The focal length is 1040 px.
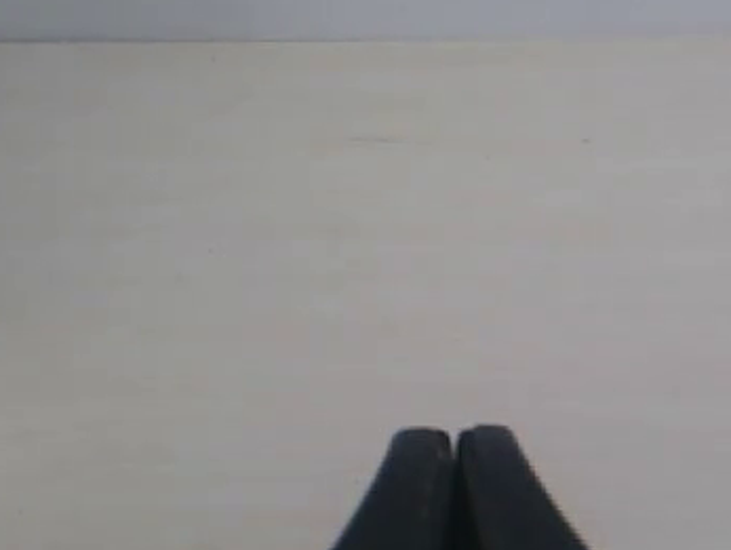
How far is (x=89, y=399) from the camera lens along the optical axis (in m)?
0.41

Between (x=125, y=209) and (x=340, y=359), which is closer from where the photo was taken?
(x=340, y=359)

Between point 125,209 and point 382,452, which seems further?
point 125,209

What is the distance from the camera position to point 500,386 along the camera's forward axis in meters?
0.40

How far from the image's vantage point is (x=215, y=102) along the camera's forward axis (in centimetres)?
61.7

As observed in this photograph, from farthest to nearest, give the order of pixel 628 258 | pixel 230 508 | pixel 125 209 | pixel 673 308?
pixel 125 209, pixel 628 258, pixel 673 308, pixel 230 508

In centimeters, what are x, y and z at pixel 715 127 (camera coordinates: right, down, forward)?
(19.4, -8.2, 56.2)

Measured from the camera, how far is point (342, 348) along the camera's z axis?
42.5cm

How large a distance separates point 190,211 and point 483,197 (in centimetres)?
14.5

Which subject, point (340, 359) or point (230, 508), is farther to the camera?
point (340, 359)

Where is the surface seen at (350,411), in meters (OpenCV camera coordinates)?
(-0.005, 0.051, 0.396)

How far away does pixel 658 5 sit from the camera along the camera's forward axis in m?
0.65

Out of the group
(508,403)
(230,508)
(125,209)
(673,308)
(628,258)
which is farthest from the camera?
(125,209)

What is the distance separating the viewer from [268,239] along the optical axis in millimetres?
493

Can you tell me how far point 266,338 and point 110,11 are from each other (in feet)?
1.11

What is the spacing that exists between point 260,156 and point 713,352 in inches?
10.38

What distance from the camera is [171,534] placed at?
1.163 feet

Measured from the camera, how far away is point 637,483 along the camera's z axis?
14.13 inches

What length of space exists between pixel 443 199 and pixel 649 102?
0.528 ft

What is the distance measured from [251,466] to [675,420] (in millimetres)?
155

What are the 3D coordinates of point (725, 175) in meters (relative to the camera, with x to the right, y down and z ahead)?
(0.185, -0.051, 0.520)

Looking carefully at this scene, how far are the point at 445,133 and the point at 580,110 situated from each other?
0.08 metres

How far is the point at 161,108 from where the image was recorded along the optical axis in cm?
61.2
